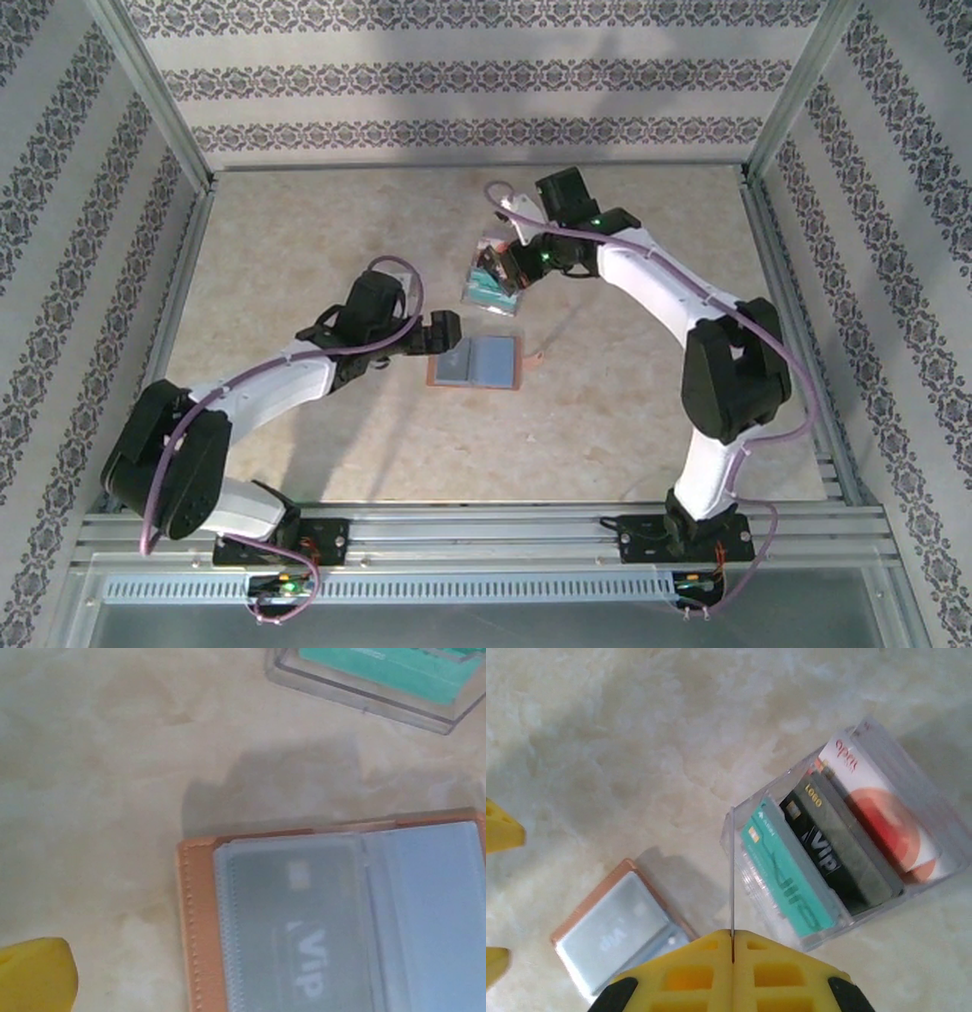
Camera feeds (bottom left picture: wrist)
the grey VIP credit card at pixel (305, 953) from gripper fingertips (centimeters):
8.9
